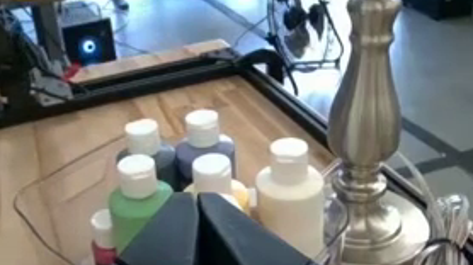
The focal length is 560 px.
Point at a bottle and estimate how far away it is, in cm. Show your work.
Position in the image: (290, 180)
Edges: (257, 197), (324, 197)
Span in the image = 324 - 257 = 67 px
True span: about 4.7 cm
Depth = focal length * true span / span in the image = 560 * 4.7 / 67 = 39.3 cm
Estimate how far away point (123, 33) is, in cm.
348.4
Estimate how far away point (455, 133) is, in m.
2.22
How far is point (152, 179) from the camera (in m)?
0.40
